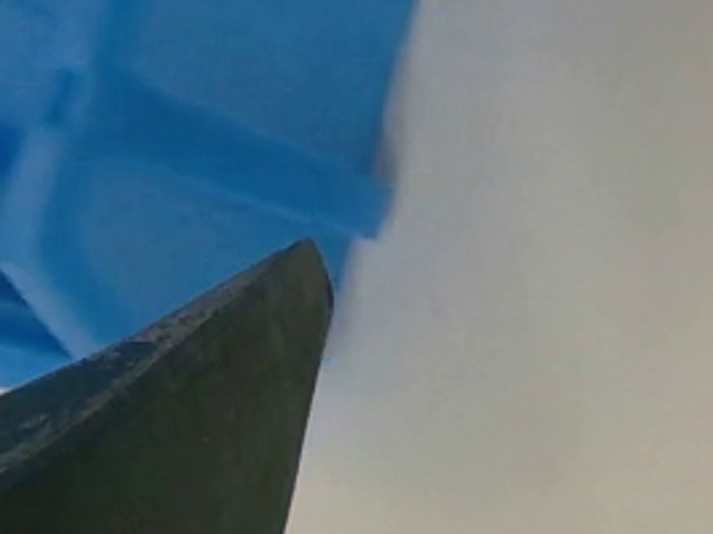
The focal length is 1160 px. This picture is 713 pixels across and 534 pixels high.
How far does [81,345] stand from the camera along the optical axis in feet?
0.840

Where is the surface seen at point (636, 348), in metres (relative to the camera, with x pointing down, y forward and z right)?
(0.020, 0.273, 0.067)

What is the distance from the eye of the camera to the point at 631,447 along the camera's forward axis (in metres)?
0.270

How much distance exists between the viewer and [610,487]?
0.892ft

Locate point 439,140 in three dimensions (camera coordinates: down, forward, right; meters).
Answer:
(-0.034, 0.313, 0.023)

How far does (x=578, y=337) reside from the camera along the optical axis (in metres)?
0.282

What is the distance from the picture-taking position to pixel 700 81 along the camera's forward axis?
0.898 feet

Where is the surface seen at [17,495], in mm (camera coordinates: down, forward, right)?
(15, 89, -22)

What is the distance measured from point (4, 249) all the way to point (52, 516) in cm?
15.6

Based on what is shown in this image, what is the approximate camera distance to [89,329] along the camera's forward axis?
252 millimetres

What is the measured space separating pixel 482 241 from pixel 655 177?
4.9cm

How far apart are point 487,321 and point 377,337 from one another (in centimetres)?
3.2

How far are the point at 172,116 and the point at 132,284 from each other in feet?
0.117

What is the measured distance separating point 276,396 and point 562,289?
6.25 inches

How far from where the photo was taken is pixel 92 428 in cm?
9.9

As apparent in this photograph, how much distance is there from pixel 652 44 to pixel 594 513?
0.116 meters

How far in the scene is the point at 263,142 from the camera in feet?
0.922

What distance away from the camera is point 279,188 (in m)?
0.287
